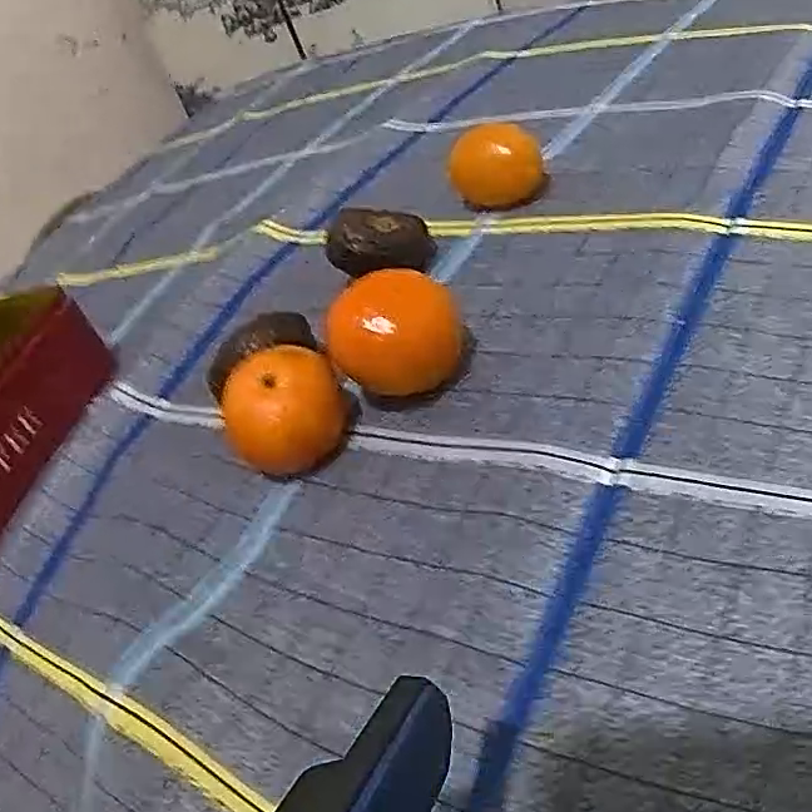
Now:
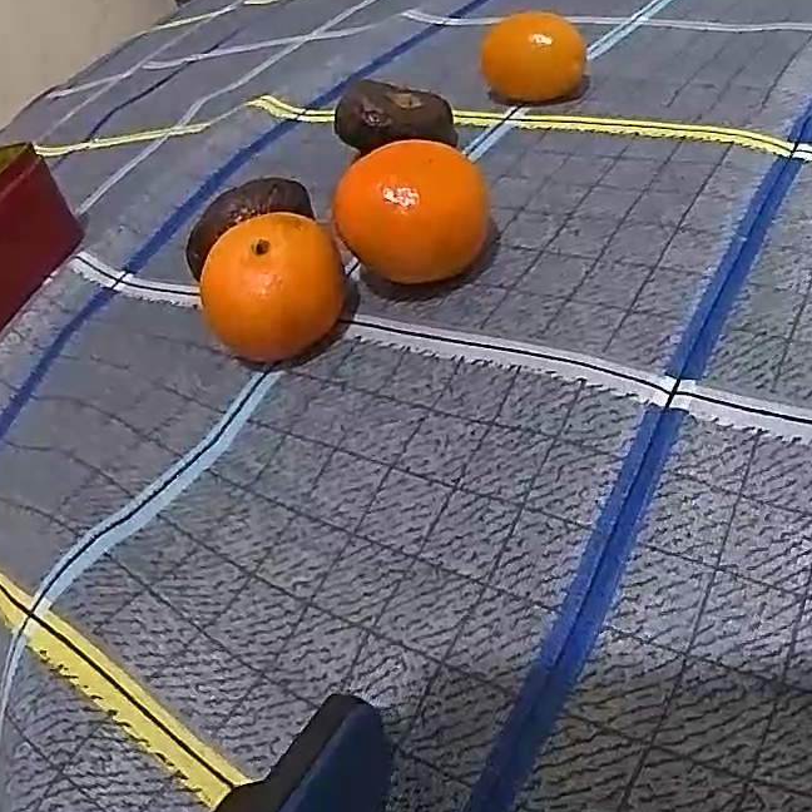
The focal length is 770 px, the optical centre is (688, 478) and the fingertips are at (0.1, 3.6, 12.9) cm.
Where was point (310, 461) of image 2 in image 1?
[323, 557]
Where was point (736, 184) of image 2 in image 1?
[675, 269]
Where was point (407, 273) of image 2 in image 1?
[395, 388]
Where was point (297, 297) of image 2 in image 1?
[304, 419]
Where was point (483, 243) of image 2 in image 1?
[458, 354]
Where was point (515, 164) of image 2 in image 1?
[488, 271]
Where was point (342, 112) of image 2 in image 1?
[330, 238]
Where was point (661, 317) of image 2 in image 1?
[607, 404]
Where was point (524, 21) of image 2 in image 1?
[485, 132]
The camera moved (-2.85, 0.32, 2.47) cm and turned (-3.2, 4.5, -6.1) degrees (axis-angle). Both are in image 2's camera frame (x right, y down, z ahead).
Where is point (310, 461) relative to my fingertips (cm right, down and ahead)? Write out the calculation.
In image 1: (323, 557)
Lens distortion: too large to triangulate
Depth ~ 15.3 cm
Right of the camera ~ -8.2 cm
Down from the camera ~ -0.4 cm
From the fingertips = (right, down, depth) - fingertips = (-8.2, -0.4, 15.3) - (0.1, 3.6, 12.9) = (-8.3, -4.0, 2.4) cm
Would the fingertips close on that exact spot? no
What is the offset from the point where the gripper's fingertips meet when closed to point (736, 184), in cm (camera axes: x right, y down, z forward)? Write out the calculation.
In image 1: (675, 269)
Lens distortion: small
Corrected for the turn = (675, 269) rotated by (3.2, -4.5, 6.1) degrees = (639, 218)
Parallax in x = 639 - 736 = -97 px
Pixels from centre = 639 - 688 = -49 px
Depth = (focal length * move right - pixels from centre * move ahead) / parallax = (770 * (-2.85) - (-49) * 2.47) / (-97) = (-2194.5 - (-121.03)) / (-97) = -2073.47 / (-97) = 21.4 cm
Right of the camera ~ 1.4 cm
Down from the camera ~ -8.6 cm
From the fingertips = (right, down, depth) - fingertips = (1.4, -8.6, 21.4) - (0.1, 3.6, 12.9) = (1.3, -12.2, 8.5) cm
Would the fingertips close on that exact spot? no
